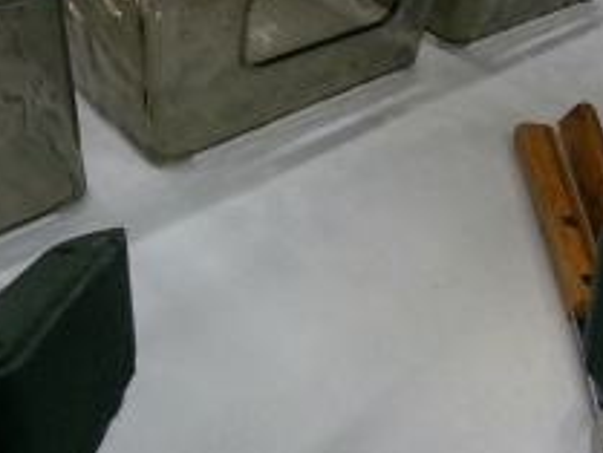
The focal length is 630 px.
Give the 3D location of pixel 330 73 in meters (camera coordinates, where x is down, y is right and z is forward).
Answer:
(-0.064, 0.012, 0.261)

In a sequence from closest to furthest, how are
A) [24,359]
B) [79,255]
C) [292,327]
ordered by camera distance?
[24,359] → [79,255] → [292,327]

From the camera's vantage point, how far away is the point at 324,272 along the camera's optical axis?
0.20m

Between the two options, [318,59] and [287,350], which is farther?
[318,59]

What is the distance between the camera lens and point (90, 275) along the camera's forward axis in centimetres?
8.5

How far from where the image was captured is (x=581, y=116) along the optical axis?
0.26 metres

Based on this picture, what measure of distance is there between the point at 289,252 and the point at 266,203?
0.080 ft

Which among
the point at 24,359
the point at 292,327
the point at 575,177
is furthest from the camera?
the point at 575,177

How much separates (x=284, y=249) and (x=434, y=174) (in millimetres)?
75

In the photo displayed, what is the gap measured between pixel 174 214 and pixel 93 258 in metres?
0.13

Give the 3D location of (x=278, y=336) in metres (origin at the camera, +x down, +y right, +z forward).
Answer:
(0.032, -0.007, 0.182)

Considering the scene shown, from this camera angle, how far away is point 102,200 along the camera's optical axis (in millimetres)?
215

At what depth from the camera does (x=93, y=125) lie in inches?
9.54

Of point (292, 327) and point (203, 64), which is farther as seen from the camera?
point (203, 64)

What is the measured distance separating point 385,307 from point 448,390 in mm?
32

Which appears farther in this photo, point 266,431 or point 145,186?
point 145,186

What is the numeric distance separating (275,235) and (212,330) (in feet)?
0.15

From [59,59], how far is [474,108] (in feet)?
0.60

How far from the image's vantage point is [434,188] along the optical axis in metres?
0.24

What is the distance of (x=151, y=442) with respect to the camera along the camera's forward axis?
155mm

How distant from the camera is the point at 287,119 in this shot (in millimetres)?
260

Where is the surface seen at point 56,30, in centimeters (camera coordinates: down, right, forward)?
(-5.3, -6.6, 16.9)

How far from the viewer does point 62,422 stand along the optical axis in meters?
0.07
